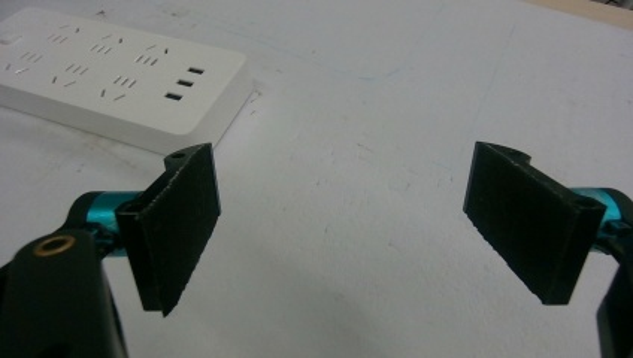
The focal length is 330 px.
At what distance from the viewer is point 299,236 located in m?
0.19

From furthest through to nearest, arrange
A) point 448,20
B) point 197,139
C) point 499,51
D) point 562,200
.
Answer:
point 448,20 > point 499,51 > point 197,139 > point 562,200

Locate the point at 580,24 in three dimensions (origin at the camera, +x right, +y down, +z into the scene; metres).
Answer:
(0.255, -0.149, 0.312)

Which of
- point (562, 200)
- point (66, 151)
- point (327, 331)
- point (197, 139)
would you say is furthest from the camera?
point (66, 151)

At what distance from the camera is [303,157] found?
0.22m

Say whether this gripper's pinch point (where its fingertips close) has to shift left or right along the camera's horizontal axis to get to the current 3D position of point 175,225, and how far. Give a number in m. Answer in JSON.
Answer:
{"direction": "left", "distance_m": 0.044}

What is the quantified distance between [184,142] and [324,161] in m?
0.09

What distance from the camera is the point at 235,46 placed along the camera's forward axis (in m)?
0.29

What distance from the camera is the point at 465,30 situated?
12.12 inches

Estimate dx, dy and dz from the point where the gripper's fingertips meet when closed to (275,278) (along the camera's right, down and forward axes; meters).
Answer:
(-0.031, 0.048, 0.064)

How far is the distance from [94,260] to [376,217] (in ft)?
0.52

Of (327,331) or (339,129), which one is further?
(339,129)

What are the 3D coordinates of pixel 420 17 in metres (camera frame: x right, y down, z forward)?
(0.104, -0.161, 0.322)

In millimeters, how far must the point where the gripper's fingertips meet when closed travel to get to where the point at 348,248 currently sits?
81

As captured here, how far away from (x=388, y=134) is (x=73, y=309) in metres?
0.21

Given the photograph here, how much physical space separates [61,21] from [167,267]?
29.8 centimetres

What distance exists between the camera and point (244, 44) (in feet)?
0.97

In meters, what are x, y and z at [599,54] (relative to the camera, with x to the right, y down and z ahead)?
(0.251, -0.110, 0.286)

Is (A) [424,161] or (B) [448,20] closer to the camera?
(A) [424,161]

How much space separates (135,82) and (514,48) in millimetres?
316

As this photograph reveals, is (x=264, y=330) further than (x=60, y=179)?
No

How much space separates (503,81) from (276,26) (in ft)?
0.69

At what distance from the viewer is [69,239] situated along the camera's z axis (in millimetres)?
67

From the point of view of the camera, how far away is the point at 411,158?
0.22 metres

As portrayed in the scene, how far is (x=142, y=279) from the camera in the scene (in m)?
0.07

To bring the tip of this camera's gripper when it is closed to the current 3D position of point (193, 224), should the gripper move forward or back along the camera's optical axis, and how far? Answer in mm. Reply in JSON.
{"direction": "back", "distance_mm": 21}

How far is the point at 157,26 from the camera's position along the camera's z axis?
0.32m
